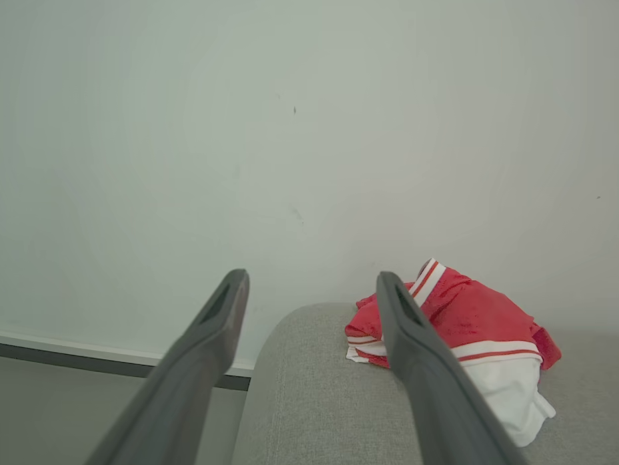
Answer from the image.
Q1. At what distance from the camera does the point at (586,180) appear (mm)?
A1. 559 millimetres

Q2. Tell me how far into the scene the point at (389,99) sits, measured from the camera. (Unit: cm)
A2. 52.8 centimetres

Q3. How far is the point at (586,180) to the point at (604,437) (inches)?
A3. 18.0 inches

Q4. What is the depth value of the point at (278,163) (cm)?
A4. 56.4 centimetres

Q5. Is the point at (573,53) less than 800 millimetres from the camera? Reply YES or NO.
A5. YES

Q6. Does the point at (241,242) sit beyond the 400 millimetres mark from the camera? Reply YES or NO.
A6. YES

